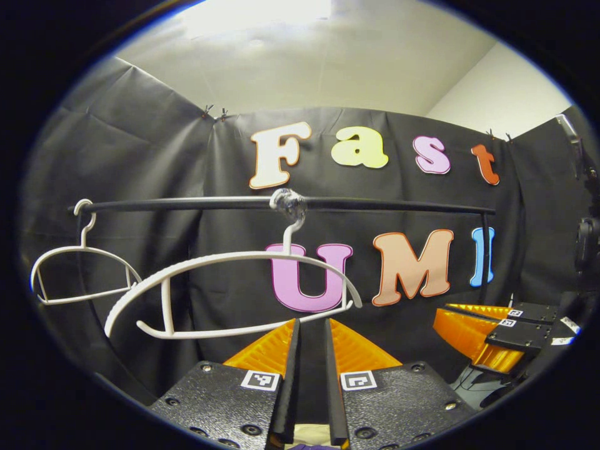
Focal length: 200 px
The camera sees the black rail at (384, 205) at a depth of 26 cm.
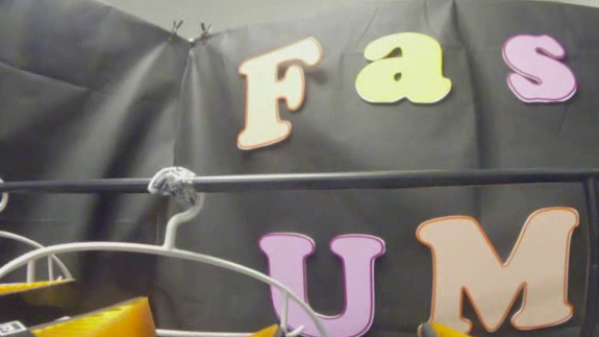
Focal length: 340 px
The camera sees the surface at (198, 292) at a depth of 80 cm.
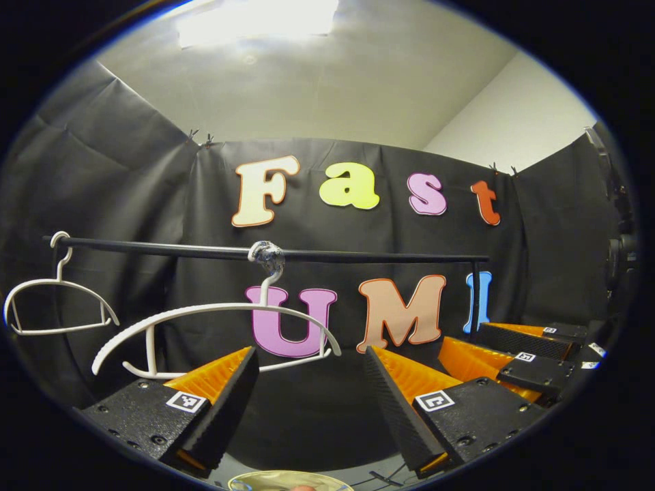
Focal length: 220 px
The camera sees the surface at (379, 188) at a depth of 79 cm.
